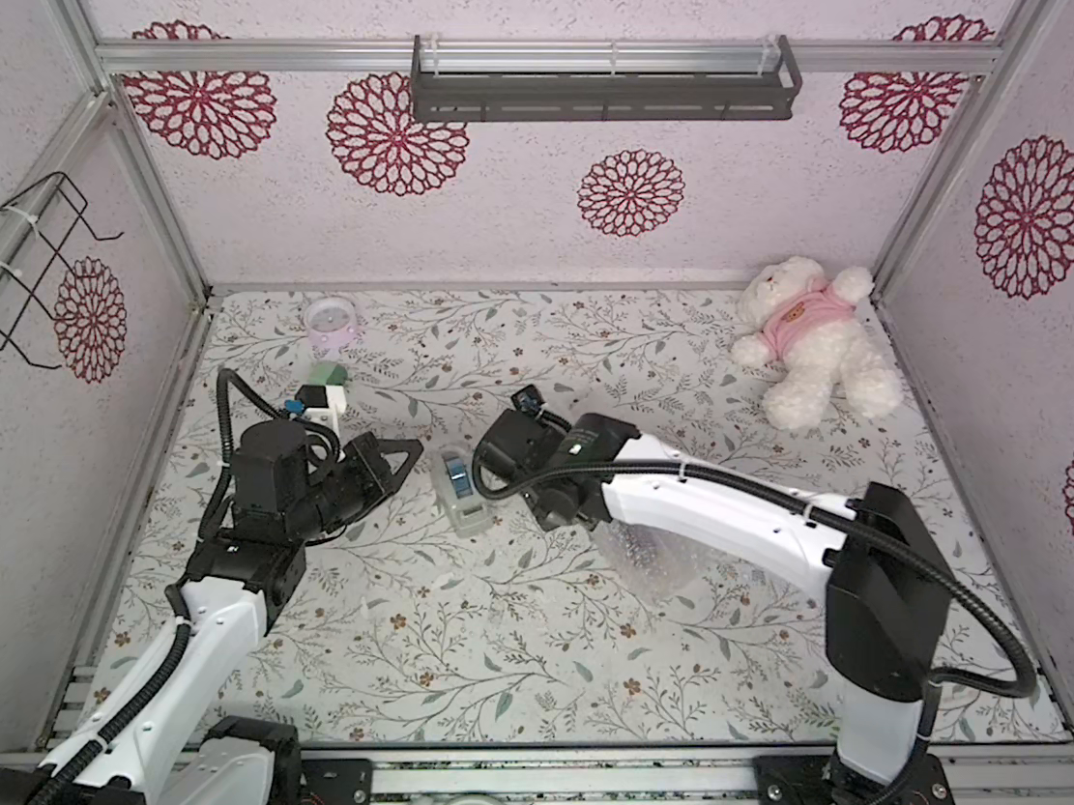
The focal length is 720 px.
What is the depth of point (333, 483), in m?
0.708
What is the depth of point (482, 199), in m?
1.143
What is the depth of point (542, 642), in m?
0.863
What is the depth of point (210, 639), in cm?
52.6
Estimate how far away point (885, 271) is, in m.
1.231
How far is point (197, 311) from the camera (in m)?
1.268
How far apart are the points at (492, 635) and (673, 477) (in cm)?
42.3
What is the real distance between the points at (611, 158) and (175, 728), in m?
0.914
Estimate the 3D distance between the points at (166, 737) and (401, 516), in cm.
51.7
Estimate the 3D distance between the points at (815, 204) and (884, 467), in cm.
42.9
